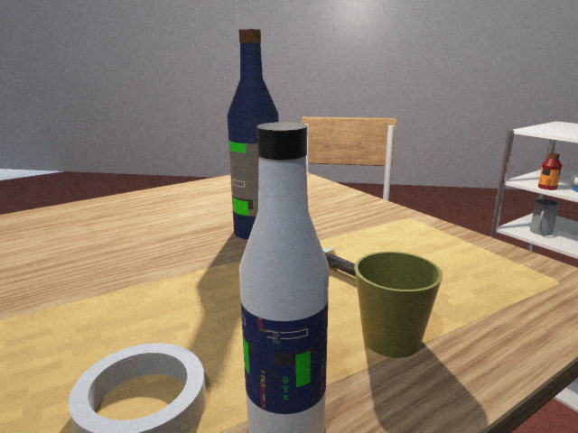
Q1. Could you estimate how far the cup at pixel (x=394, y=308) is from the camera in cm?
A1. 38.6

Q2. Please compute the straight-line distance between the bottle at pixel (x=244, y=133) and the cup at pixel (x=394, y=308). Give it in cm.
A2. 34.3

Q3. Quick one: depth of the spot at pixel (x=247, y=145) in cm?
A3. 62.3

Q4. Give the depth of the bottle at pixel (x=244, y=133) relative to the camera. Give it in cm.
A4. 61.7

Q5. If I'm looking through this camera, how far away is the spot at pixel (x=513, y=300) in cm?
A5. 50.5

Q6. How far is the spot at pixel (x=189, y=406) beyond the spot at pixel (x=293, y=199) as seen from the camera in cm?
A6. 6.8

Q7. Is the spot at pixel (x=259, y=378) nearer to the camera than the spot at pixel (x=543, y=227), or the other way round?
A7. spot at pixel (x=259, y=378)

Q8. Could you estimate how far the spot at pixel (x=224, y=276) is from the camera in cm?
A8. 56.6

